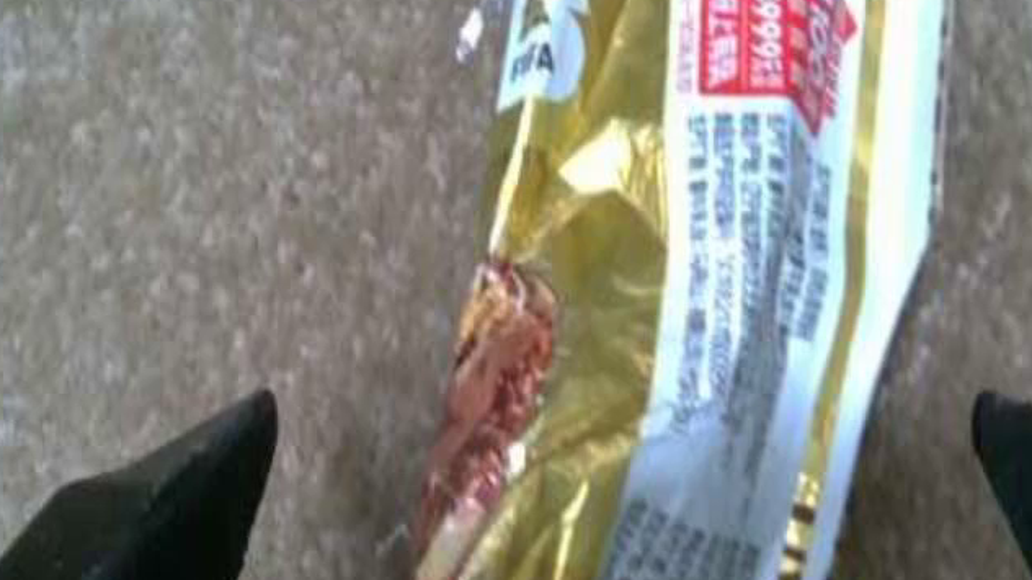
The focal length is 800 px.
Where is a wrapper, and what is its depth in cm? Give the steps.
Position in the image: (683, 356)
Opposite edges: (457, 336), (872, 399)
Span in the image = sqrt((872 - 457)^2 + (399 - 336)^2) = 420 px
True span: about 6.1 cm
Distance from the camera = focal length * true span / span in the image = 800 * 6.1 / 420 = 11.6 cm
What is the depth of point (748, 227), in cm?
10.9
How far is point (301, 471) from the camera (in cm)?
13.5
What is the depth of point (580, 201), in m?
0.114
